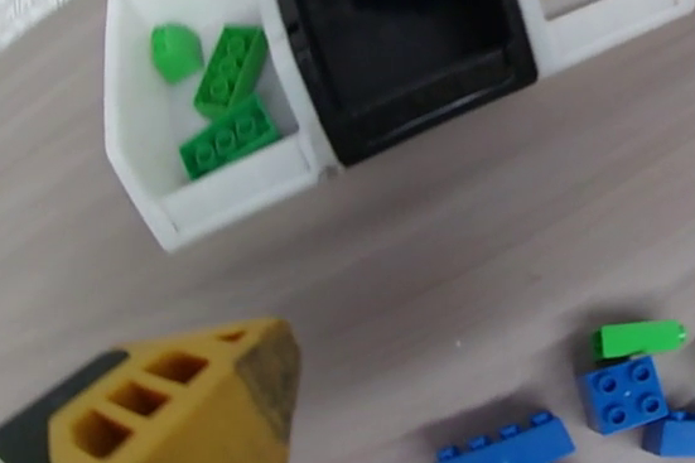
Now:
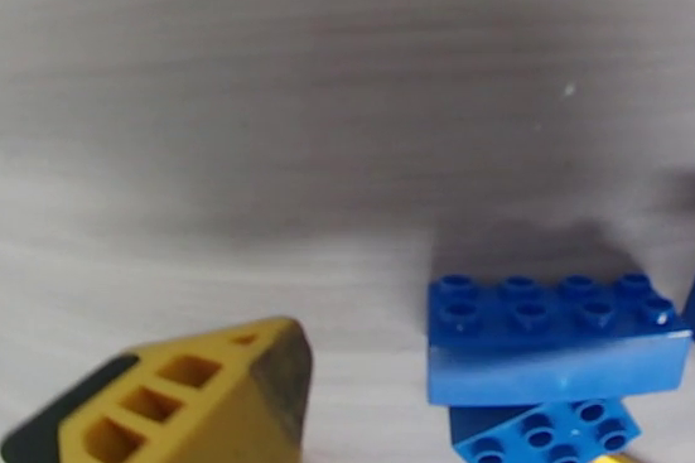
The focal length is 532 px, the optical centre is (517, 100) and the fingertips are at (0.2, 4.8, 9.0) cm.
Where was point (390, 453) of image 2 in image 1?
out of view
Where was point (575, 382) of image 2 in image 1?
out of view
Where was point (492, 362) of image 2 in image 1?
out of view
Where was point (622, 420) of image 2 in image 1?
out of view
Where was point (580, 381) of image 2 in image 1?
[516, 462]
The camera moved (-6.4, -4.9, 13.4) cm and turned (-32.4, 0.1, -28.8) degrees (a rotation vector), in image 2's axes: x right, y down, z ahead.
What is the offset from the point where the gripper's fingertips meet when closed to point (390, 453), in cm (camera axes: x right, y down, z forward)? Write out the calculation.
Same point in image 1: out of view, so can't triangulate
Depth by eye ≈ 13.9 cm
Right of the camera ≈ -4.2 cm
Down from the camera ≈ 11.6 cm
Offset = (right, down, depth) - fingertips = (-4.2, 11.6, 13.9) - (0.2, 4.8, 9.0) = (-4.4, 6.8, 4.9) cm
Would the fingertips close on that exact spot? no
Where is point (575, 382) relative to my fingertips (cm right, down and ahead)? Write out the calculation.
Same point in image 1: out of view, so can't triangulate
Depth by eye ≈ 11.2 cm
Right of the camera ≈ 1.4 cm
Down from the camera ≈ 6.7 cm
Offset = (right, down, depth) - fingertips = (1.4, 6.7, 11.2) - (0.2, 4.8, 9.0) = (1.2, 1.9, 2.2) cm
Would the fingertips close on that exact spot? no
